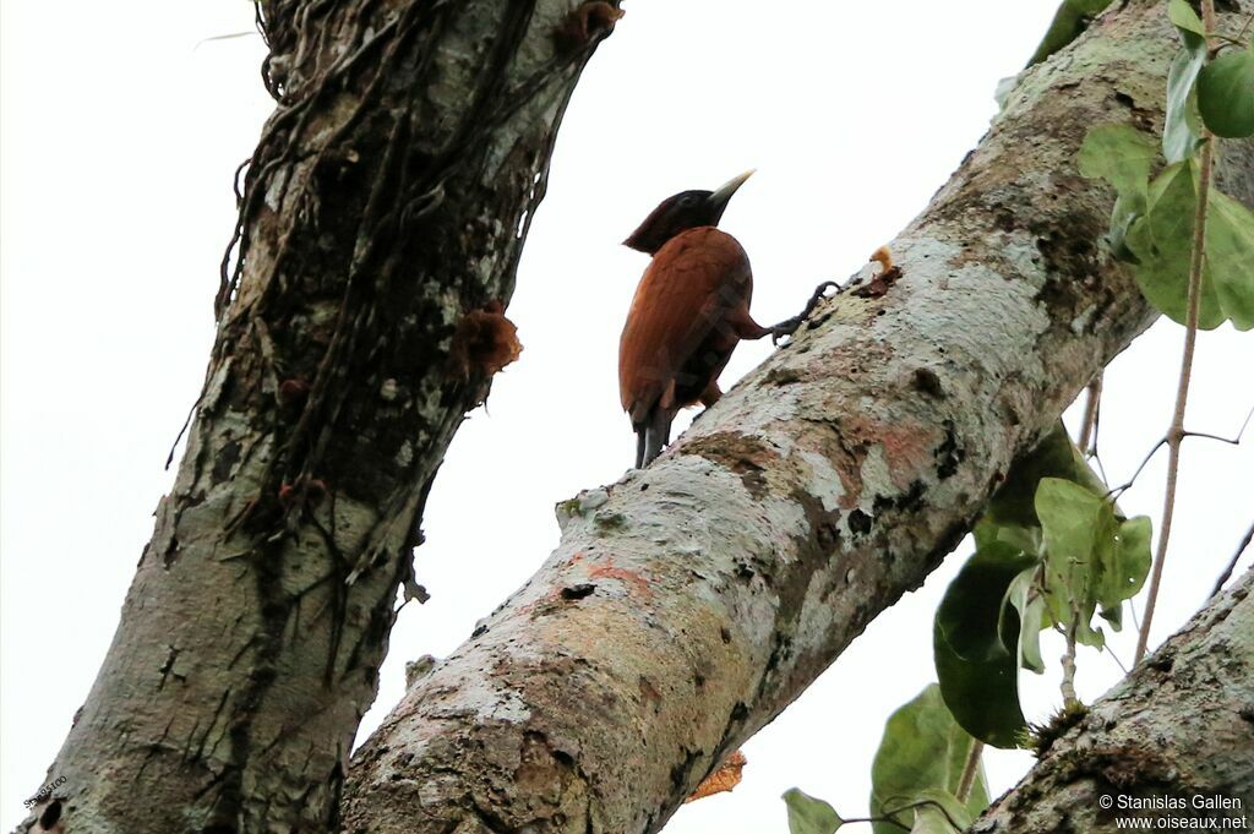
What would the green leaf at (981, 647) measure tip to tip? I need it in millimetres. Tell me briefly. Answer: Somewhere around 105 mm.
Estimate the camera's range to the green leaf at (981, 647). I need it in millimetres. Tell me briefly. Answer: 1162 mm or so.
